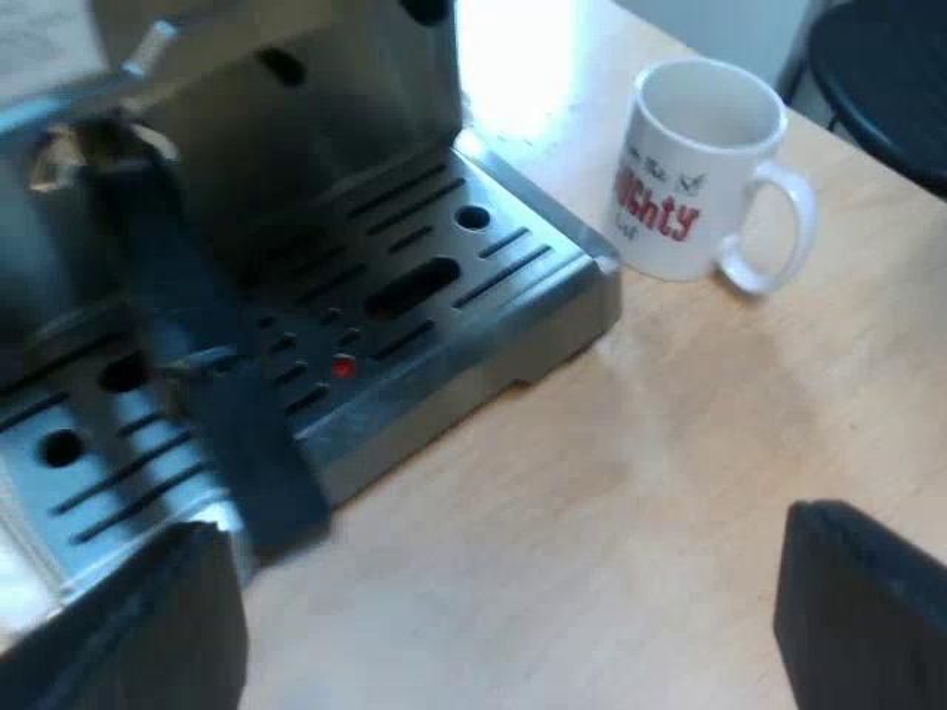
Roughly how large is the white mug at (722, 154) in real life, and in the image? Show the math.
Real size ≈ 11.3 cm
Endpoints: (702, 276), (737, 69)
Apparent size = sqrt((737 - 702)^2 + (276 - 69)^2) = 210 px
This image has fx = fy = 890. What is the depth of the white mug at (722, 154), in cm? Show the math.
Distance from the camera = focal length * real size / apparent size = 890 * 11.3 / 210 = 47.9 cm
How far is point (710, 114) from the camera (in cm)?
51.2
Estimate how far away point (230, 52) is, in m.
0.23
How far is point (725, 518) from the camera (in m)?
0.42
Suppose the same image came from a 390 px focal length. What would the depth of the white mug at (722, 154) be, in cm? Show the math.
Distance from the camera = focal length * real size / apparent size = 390 * 11.3 / 210 = 21.0 cm
